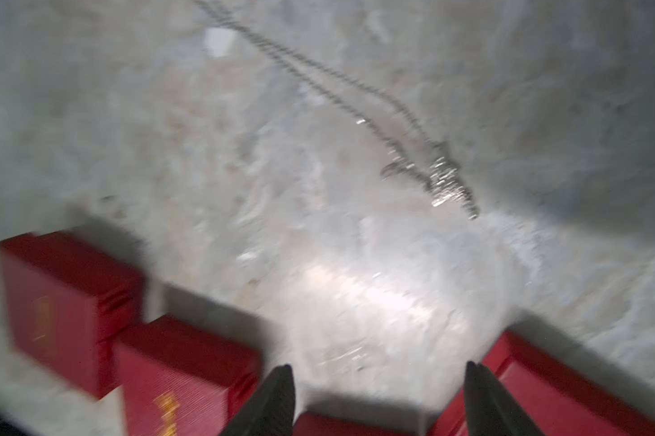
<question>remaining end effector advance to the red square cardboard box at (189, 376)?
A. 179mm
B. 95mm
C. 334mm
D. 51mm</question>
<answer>D. 51mm</answer>
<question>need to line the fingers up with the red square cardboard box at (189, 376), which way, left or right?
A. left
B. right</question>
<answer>A. left</answer>
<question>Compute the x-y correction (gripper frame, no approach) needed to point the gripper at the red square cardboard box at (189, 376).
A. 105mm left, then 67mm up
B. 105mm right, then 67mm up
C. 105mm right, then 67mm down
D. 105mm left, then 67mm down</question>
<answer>D. 105mm left, then 67mm down</answer>
